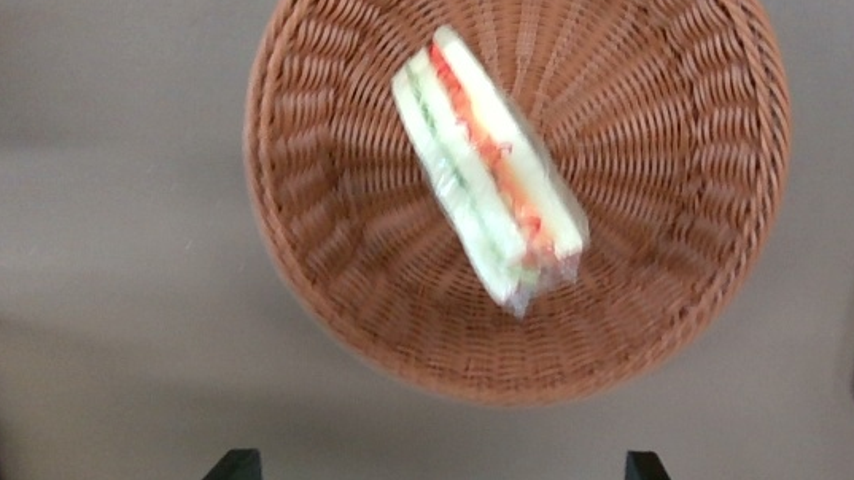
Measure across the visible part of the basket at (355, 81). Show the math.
Actual span ≈ 28.7 cm
Edge pixels: (245, 138), (789, 138)
Span in the image = 789 − 245 = 544 px
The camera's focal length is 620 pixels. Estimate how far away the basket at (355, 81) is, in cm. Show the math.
Depth = focal length × actual span / span in the image = 620 × 28.7 / 544 = 32.7 cm
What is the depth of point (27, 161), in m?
0.39
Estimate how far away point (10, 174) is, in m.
0.39
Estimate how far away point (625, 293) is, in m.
0.40
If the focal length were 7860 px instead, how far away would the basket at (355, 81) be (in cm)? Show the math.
Depth = focal length × actual span / span in the image = 7860 × 28.7 / 544 = 414.7 cm
